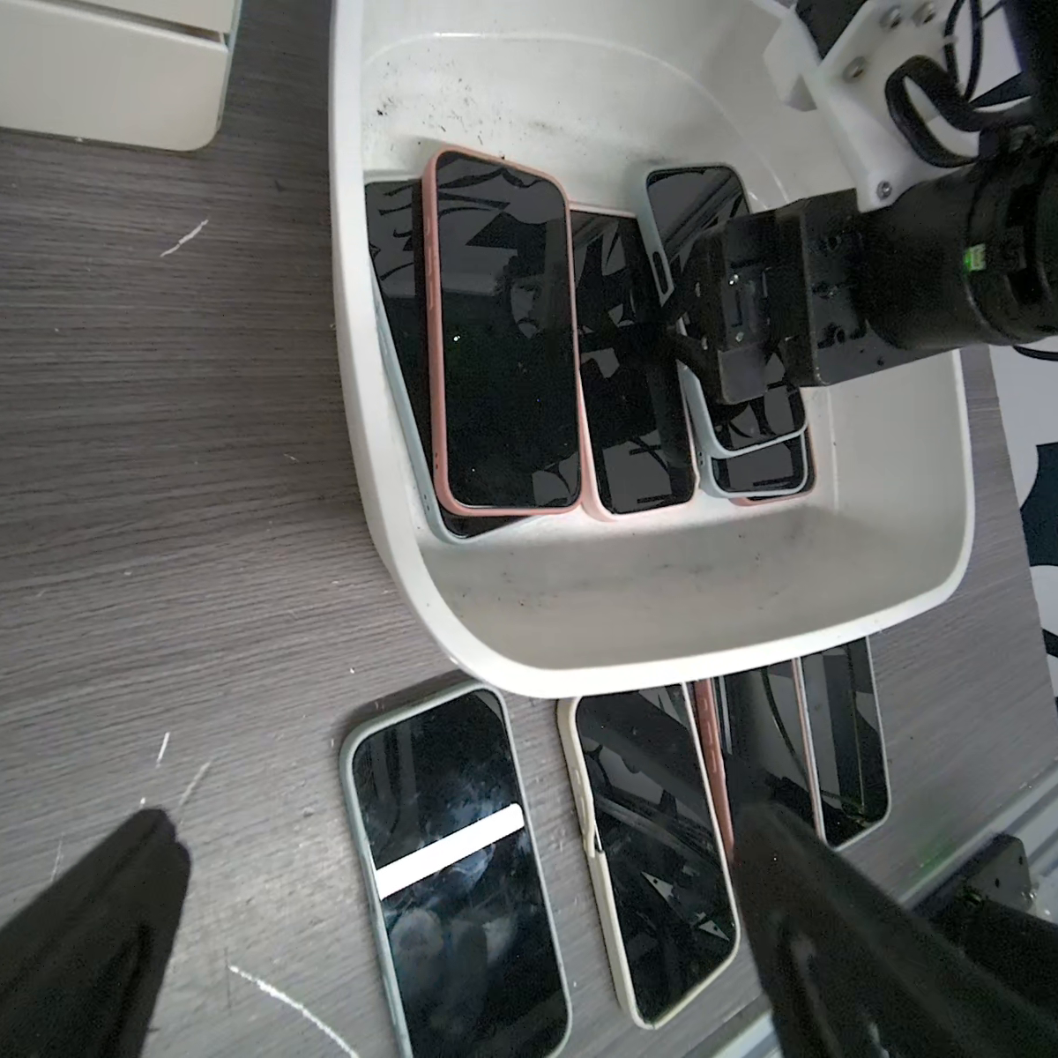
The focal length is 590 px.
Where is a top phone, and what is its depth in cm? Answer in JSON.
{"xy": [499, 233], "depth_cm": 26.3}
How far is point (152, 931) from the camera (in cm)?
8.8
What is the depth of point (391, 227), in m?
0.248
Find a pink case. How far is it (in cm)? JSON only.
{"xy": [428, 182], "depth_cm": 24.9}
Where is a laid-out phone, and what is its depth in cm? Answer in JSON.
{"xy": [470, 957], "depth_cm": 23.9}
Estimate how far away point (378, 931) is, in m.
0.224
